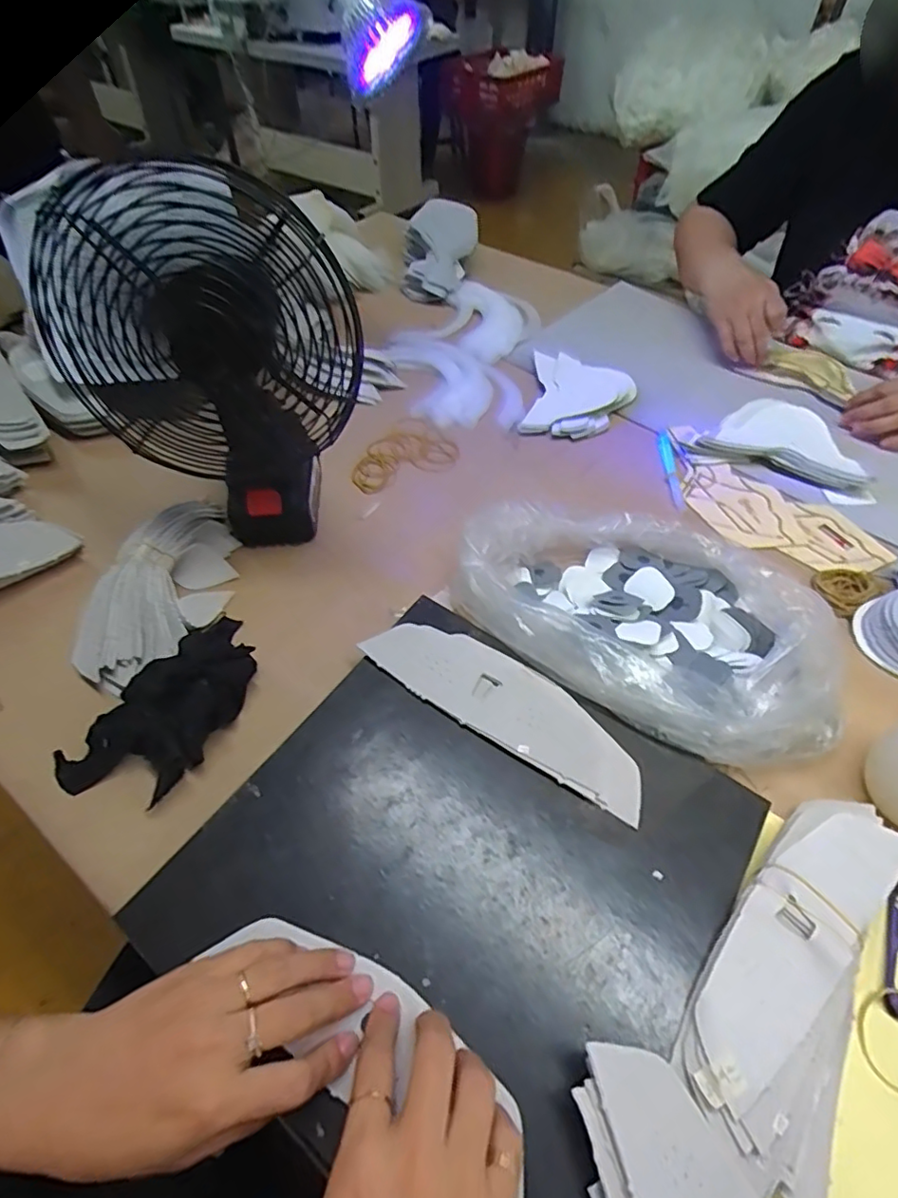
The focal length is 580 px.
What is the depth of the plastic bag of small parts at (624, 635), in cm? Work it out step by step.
Edges: (465, 529), (841, 717)
Physical size parallel to the image plane ≈ 34.5 cm
Size in pixels = √((841 - 465)² + (717 - 529)²) = 420 px
Depth = focal length · physical size / size in pixels = 580 · 34.5 / 420 = 47.6 cm
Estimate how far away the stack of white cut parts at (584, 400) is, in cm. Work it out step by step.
Edges: (518, 431), (635, 385)
Physical size parallel to the image plane ≈ 15.5 cm
Size in pixels = √((635 - 518)² + (431 - 385)²) = 126 px
Depth = focal length · physical size / size in pixels = 580 · 15.5 / 126 = 71.3 cm
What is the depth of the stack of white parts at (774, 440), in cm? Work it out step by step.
Edges: (680, 436), (868, 485)
Physical size parallel to the image plane ≈ 21.7 cm
Size in pixels = √((868 - 680)² + (485 - 436)²) = 194 px
Depth = focal length · physical size / size in pixels = 580 · 21.7 / 194 = 64.9 cm
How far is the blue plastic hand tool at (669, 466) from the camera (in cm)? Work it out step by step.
Edges: (662, 432), (683, 510)
Physical size parallel to the image plane ≈ 8.9 cm
Size in pixels = √((683 - 662)² + (510 - 432)²) = 81 px
Depth = focal length · physical size / size in pixels = 580 · 8.9 / 81 = 63.7 cm
